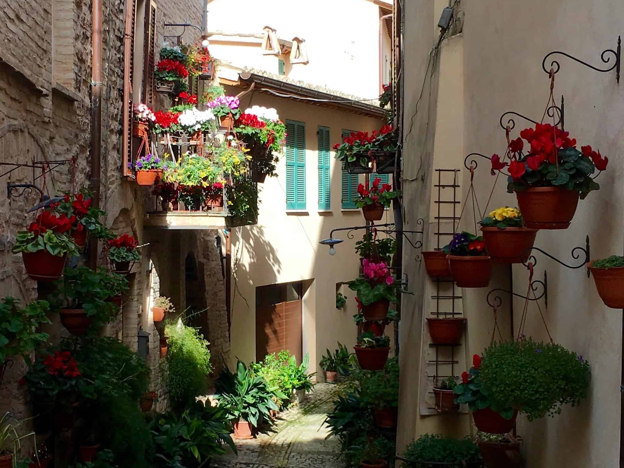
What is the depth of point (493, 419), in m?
5.84
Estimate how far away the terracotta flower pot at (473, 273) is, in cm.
627.0
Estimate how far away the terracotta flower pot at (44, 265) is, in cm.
774.2
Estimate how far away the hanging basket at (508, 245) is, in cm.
536.3
